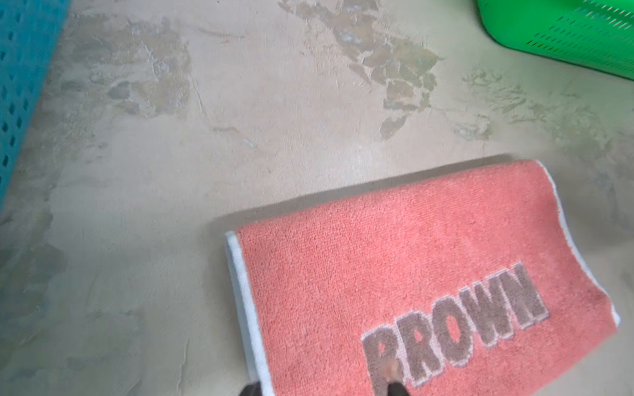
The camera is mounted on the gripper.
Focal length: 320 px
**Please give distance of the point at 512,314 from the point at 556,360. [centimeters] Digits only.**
4.0

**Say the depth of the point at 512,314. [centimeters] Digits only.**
22.8

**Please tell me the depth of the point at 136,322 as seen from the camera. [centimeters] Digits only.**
18.1

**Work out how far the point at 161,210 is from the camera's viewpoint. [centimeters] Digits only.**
20.1

